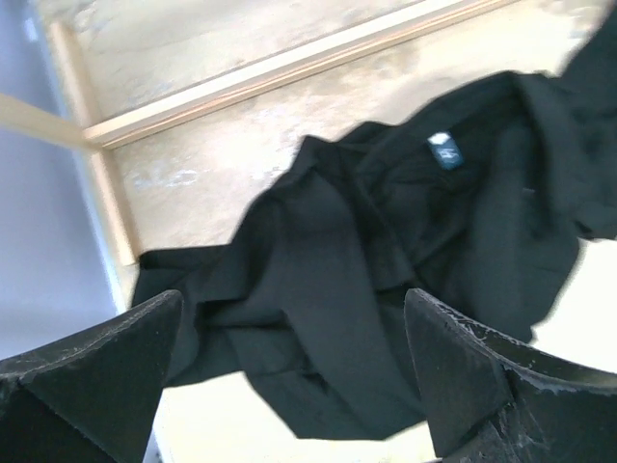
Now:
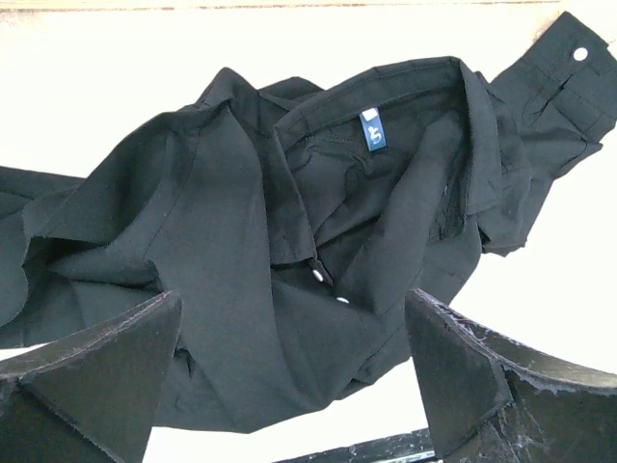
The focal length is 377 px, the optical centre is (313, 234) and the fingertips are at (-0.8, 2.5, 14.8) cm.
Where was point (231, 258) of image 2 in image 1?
[340, 293]
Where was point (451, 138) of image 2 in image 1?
[522, 143]
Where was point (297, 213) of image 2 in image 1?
[390, 242]
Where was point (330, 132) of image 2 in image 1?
[407, 162]
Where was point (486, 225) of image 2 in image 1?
[583, 217]
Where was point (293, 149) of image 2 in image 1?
[377, 185]
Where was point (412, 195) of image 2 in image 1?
[492, 205]
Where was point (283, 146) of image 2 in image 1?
[367, 185]
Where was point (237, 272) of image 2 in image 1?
[347, 304]
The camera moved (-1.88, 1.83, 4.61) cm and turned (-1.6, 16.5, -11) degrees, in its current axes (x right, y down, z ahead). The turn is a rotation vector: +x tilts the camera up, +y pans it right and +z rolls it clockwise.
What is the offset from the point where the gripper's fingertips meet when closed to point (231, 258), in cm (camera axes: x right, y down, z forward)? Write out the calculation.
Match in image 1: (340, 293)
Lens distortion: small
Without the rotation = (340, 293) rotated by (1.6, -16.5, 11) degrees = (220, 277)
Disparity in y = 277 - 258 = 19 px
Pixels from centre = 277 - 234 = 43 px
Depth = (focal length × move down - pixels from centre × move ahead) / disparity = (377 × 1.83 - 43 × 4.61) / 19 = (689.91 - 198.23) / 19 = 491.68 / 19 = 25.9 cm
Right of the camera = (x - centre x) × depth / focal length = (231 - 313) × 25.9 / 377 = -5.6 cm
Down from the camera = (y - centre y) × depth / focal length = (258 - 234) × 25.9 / 377 = 1.6 cm
From the fingertips = (right, down, depth) - fingertips = (-5.6, 1.6, 25.9) - (-0.8, 2.5, 14.8) = (-4.8, -0.9, 11.1) cm
Between the fingers? no
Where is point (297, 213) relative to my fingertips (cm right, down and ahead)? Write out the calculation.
Match in image 1: (390, 242)
Lens distortion: small
Without the rotation = (390, 242) rotated by (1.6, -16.5, 11) degrees = (279, 235)
Disparity in y = 235 - 213 = 22 px
Pixels from centre = 235 - 234 = 1 px
Depth = (focal length × move down - pixels from centre × move ahead) / disparity = (377 × 1.83 - 1 × 4.61) / 22 = (689.91 - 4.61) / 22 = 685.3 / 22 = 31.1 cm
Right of the camera = (x - centre x) × depth / focal length = (297 - 313) × 31.1 / 377 = -1.3 cm
Down from the camera = (y - centre y) × depth / focal length = (213 - 234) × 31.1 / 377 = -1.7 cm
From the fingertips = (right, down, depth) - fingertips = (-1.3, -1.7, 31.1) - (-0.8, 2.5, 14.8) = (-0.5, -4.2, 16.3) cm
Between the fingers? no
